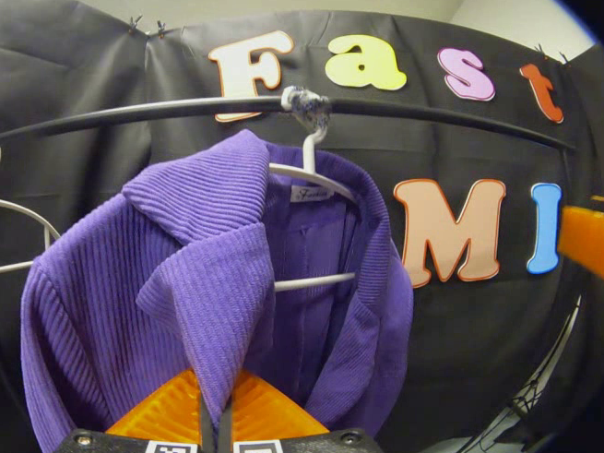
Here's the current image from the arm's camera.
From the lens, pixel x=245, y=323 is about 12.1 centimeters away.
When pixel x=202, y=87 and pixel x=385, y=267 are compared by distance to the camera, the closer is pixel x=385, y=267.
The distance from the camera to pixel x=291, y=166 comes out to 24.8 centimeters.
The distance from the camera to pixel x=19, y=197 is 35.6 centimeters.
Seen from the camera, pixel x=67, y=299 lies at a depth of 10.4 centimeters.
The Euclidean distance from pixel x=67, y=299 to pixel x=291, y=166 measures 20.2 centimeters.
Pixel x=16, y=280 lies at roughly 33.9 centimeters from the camera.
